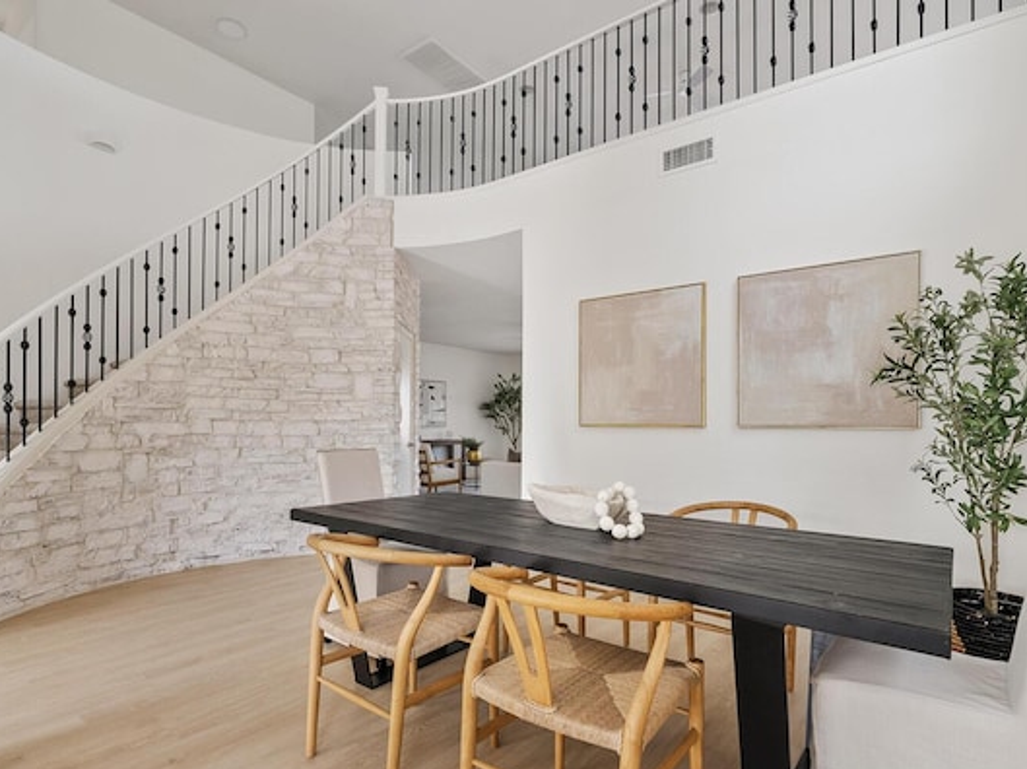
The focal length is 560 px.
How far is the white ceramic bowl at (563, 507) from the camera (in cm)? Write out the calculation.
Edge pixels: (530, 498), (596, 506)
Actual size: about 25.2 cm
Apparent size = sqrt((596 - 530)^2 + (506 - 498)^2) = 66 px
Distance = focal length * actual size / apparent size = 560 * 25.2 / 66 = 213.8 cm
